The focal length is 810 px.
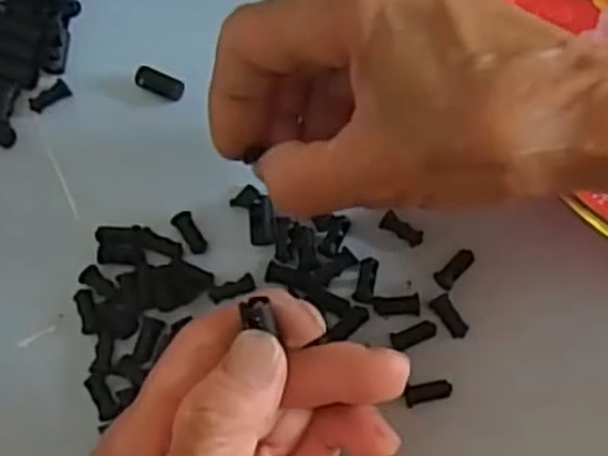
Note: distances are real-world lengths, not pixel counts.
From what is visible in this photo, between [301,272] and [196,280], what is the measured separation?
39mm

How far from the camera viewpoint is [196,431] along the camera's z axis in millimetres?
213

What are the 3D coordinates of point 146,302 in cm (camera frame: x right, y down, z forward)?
(-5.6, 2.7, 30.3)

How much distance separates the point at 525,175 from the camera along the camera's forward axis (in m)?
0.20

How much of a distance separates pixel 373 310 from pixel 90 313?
0.10m

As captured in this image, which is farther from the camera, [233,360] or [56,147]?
[56,147]

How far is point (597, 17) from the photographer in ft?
1.04

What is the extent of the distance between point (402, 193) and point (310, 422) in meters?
0.08

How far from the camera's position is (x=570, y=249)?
29.6 cm

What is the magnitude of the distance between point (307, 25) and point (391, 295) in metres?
0.11

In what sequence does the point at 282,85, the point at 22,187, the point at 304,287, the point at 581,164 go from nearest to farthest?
the point at 581,164 < the point at 282,85 < the point at 304,287 < the point at 22,187

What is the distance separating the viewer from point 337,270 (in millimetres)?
300

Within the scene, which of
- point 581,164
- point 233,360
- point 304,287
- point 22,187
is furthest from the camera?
point 22,187

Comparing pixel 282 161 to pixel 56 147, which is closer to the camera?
pixel 282 161

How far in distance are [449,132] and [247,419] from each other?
0.09 meters

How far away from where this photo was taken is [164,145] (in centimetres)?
32.3

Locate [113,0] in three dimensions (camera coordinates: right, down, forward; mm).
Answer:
(-79, -96, 355)

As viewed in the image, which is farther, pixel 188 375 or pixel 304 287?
pixel 304 287

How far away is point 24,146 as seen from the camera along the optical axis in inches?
13.14

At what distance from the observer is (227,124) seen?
25.8 centimetres

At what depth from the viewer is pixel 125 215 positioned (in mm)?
315

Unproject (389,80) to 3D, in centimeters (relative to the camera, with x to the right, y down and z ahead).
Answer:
(2.3, -3.9, 21.3)

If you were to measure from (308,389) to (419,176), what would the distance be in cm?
6.8
